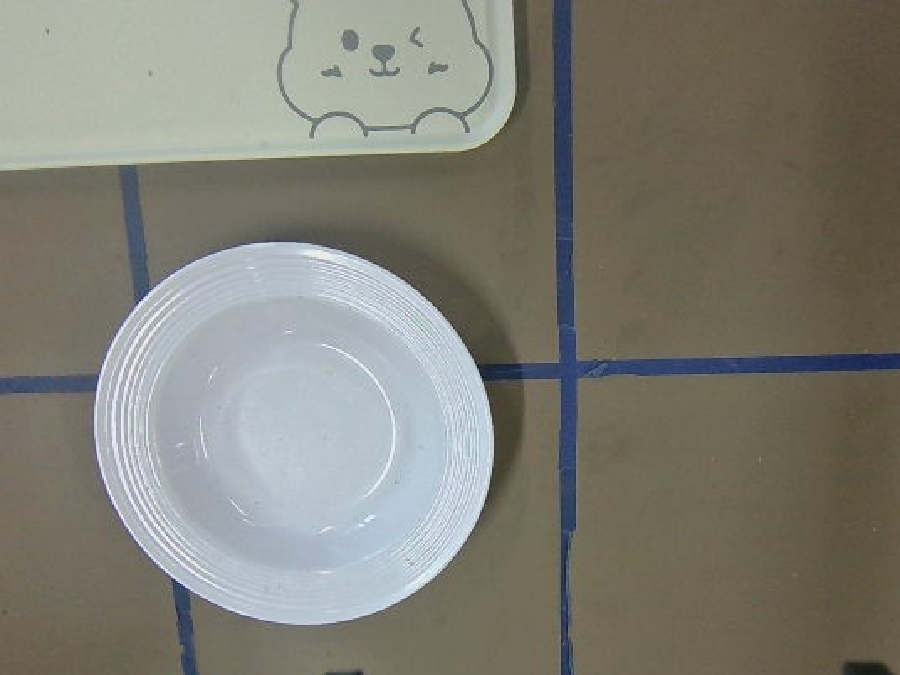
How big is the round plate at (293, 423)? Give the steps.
True size ≈ 22.0 cm
Edge pixels: (96, 433), (491, 433)
Apparent size = 491 − 96 = 395 px
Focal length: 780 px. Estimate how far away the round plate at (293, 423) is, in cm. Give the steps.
Depth = focal length × true size / apparent size = 780 × 22.0 / 395 = 43.4 cm
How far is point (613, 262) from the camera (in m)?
0.452
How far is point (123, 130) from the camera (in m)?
0.426
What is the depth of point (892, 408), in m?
0.477
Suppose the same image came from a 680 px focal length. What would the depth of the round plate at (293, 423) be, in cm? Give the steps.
Depth = focal length × true size / apparent size = 680 × 22.0 / 395 = 37.9 cm
